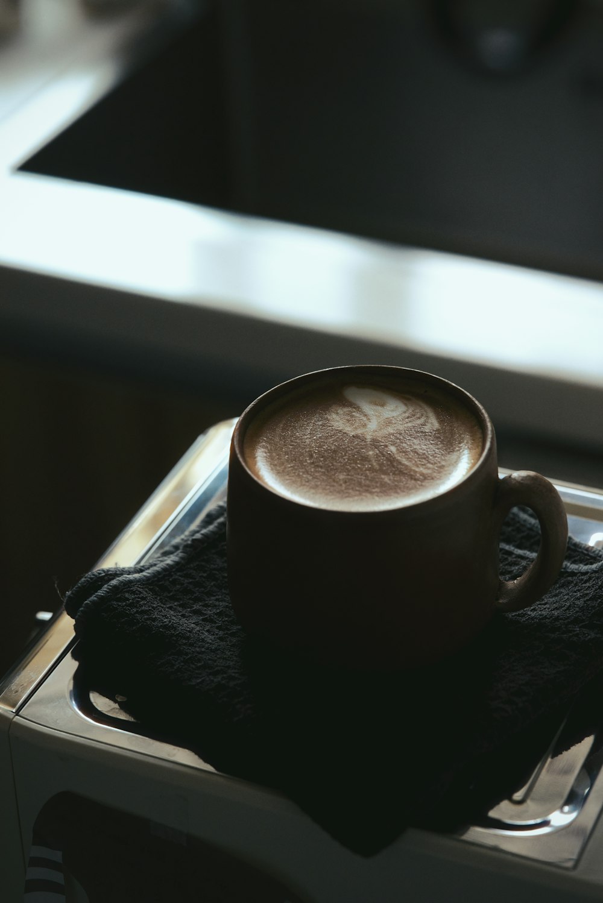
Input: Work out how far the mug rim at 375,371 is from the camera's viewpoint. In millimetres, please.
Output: 585 millimetres
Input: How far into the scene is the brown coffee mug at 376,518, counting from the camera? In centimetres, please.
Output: 50.4 centimetres
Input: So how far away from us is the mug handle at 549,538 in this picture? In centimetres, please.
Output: 53.8 centimetres
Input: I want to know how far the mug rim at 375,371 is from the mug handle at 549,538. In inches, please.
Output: 3.6 inches
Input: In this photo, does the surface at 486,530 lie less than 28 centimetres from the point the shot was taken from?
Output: No
